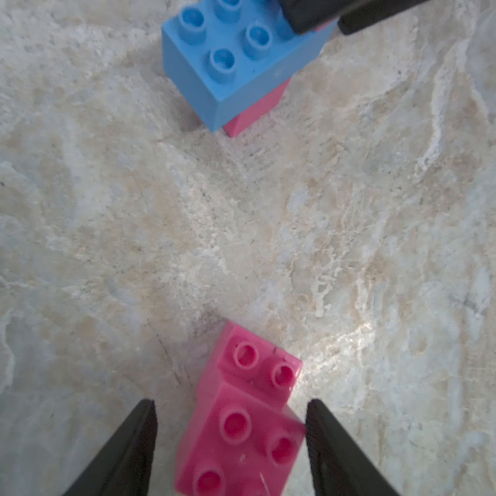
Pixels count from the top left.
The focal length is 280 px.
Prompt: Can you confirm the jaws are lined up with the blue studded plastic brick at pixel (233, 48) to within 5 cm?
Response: no

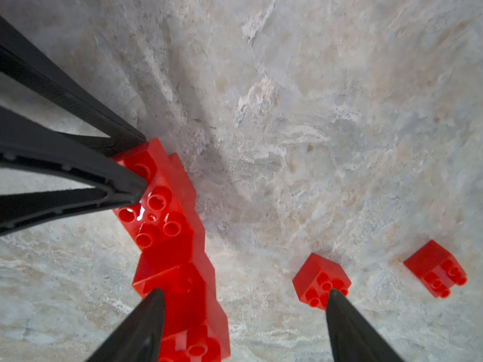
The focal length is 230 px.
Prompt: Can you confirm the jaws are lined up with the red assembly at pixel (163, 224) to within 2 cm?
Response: no

